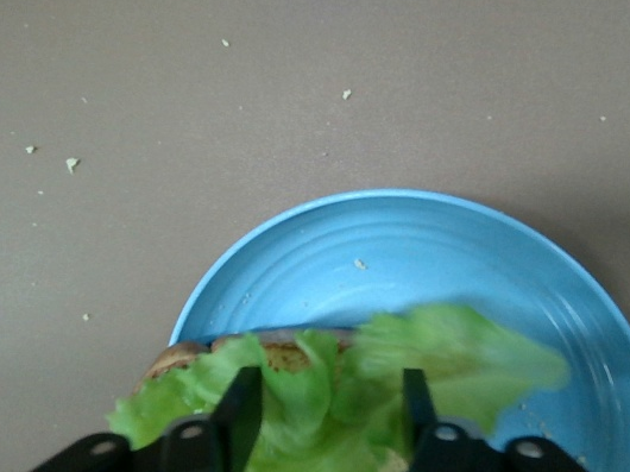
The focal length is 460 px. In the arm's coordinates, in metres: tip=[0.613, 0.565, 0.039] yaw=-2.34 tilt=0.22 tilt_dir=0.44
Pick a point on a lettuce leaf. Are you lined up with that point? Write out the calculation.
Lettuce leaf: pixel (339, 396)
Going straight down, the gripper lands at: (334, 394)
Gap right in the image ≈ 0.004 m
Gap up in the image ≈ 0.002 m
Image right, in the arm's axes = (cos(yaw), sin(yaw)) = (cos(-2.34), sin(-2.34)) = (-0.696, -0.718)
Image up, in the arm's axes = (-sin(yaw), cos(yaw)) = (0.718, -0.696)
Move = gap right · image right + gap up · image up = 0.004 · (-0.696, -0.718) + 0.002 · (0.718, -0.696) = (-0.001, -0.004) m
New position = tip + move = (0.613, 0.565) + (-0.001, -0.004) = (0.612, 0.561) m
Distance to move = √((-0.001)² + (-0.004)²) = 0.004 m
Lined up (within 0.02 m)? 0.004 < 0.02, so yes
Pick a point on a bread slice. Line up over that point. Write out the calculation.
Bread slice: pixel (272, 353)
Going straight down, the gripper lands at: (334, 394)
Gap right in the image ≈ -0.018 m
Gap up in the image ≈ 0.017 m
Image right, in the arm's axes = (cos(yaw), sin(yaw)) = (cos(-2.34), sin(-2.34)) = (-0.696, -0.718)
Image up, in the arm's axes = (-sin(yaw), cos(yaw)) = (0.718, -0.696)
Move = gap right · image right + gap up · image up = -0.018 · (-0.696, -0.718) + 0.017 · (0.718, -0.696) = (0.025, 0.001) m
New position = tip + move = (0.613, 0.565) + (0.025, 0.001) = (0.638, 0.566) m
Distance to move = √(0.025² + 0.001²) = 0.025 m
Lined up to begin with (within 0.02 m)? 0.025 ≥ 0.02, so no
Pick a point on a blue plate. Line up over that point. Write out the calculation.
Blue plate: pixel (457, 262)
Going straight down, the gripper lands at: (334, 394)
Gap right in the image ≈ 0.042 m
Gap up in the image ≈ 0.044 m
Image right, in the arm's axes = (cos(yaw), sin(yaw)) = (cos(-2.34), sin(-2.34)) = (-0.696, -0.718)
Image up, in the arm's axes = (-sin(yaw), cos(yaw)) = (0.718, -0.696)
Move = gap right · image right + gap up · image up = 0.042 · (-0.696, -0.718) + 0.044 · (0.718, -0.696) = (0.002, -0.061) m
New position = tip + move = (0.613, 0.565) + (0.002, -0.061) = (0.615, 0.504) m
Distance to move = √(0.002² + (-0.061)²) = 0.061 m
Lined up to begin with (within 0.02 m)? 0.061 ≥ 0.02, so no
